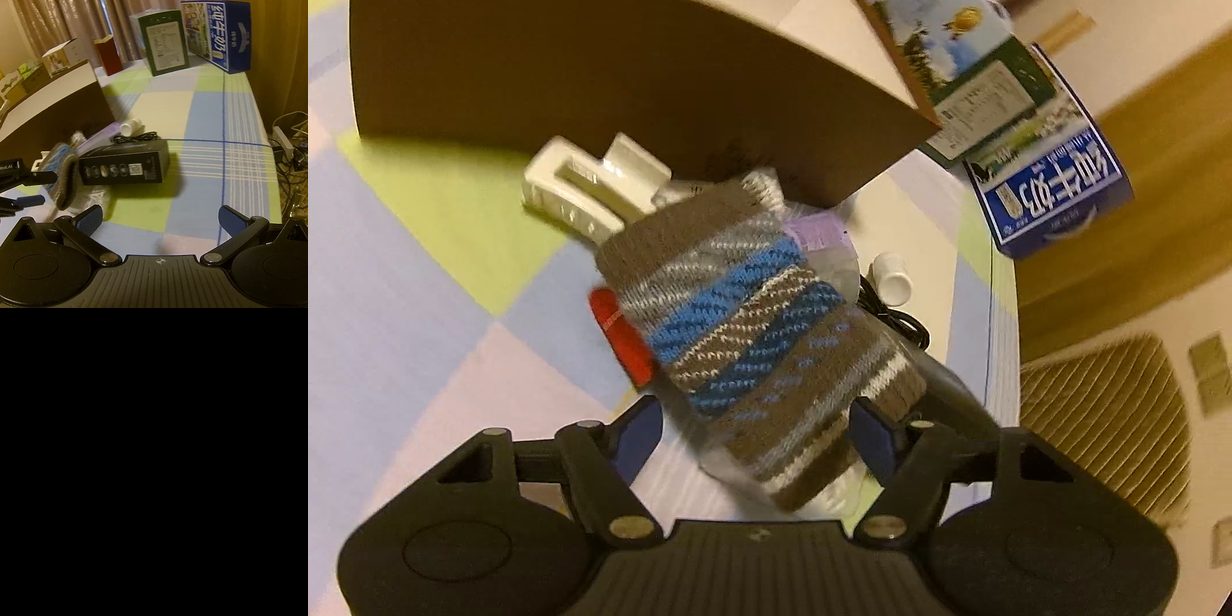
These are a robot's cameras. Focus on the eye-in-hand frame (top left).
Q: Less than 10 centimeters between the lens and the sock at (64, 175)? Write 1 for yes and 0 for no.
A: 0
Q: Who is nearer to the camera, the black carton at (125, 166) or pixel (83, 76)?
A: The black carton at (125, 166)
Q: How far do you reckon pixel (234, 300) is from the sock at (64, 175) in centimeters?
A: ~24.7 centimeters
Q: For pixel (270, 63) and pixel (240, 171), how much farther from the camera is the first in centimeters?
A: ~26.5 centimeters
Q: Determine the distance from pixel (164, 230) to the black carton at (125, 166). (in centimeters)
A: ~10.3 centimeters
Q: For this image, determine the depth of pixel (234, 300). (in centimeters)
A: ~3.3 centimeters
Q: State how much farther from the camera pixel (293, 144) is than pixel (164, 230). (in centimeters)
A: ~39.4 centimeters
